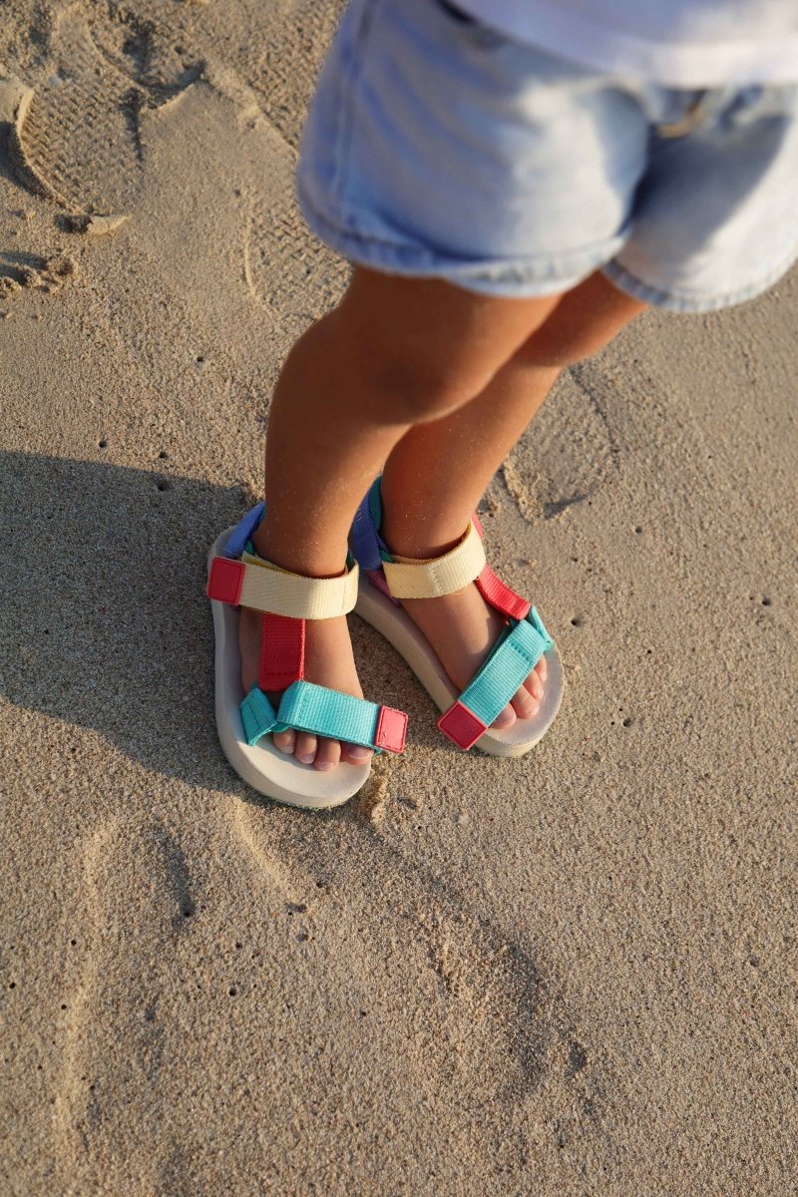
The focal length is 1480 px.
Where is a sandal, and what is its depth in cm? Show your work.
Pixel: (286, 675)
Edges: (238, 525), (327, 804)
Apparent size = sqrt((327 - 238)^2 + (804 - 525)^2) = 293 px
Real size ≈ 15.5 cm
Depth = focal length * real size / apparent size = 1480 * 15.5 / 293 = 78.3 cm
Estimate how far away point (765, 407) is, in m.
0.994
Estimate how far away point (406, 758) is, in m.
0.821
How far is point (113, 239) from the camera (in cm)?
93.3
